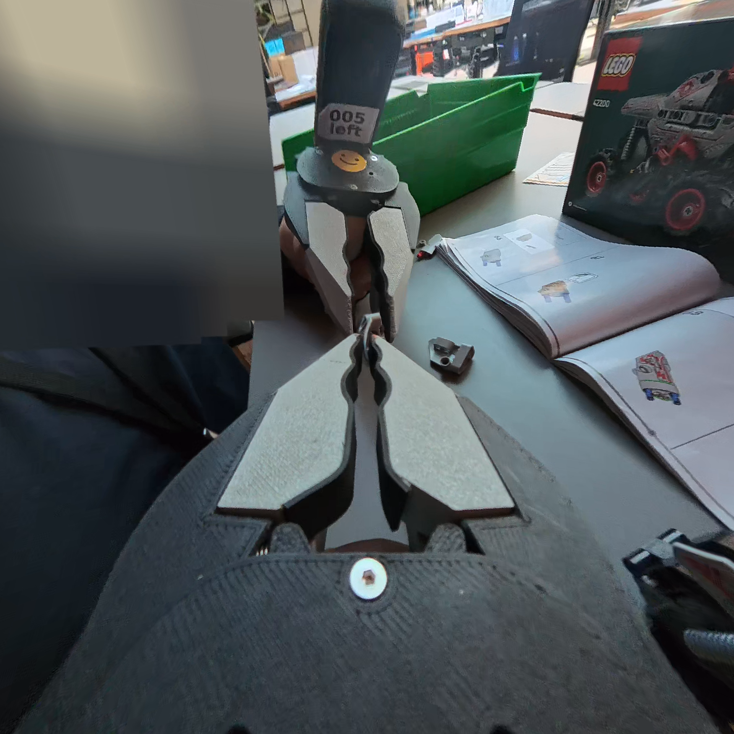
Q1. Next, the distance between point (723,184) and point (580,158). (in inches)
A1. 4.9

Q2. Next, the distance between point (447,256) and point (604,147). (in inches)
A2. 6.2

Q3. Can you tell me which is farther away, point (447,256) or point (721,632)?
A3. point (447,256)

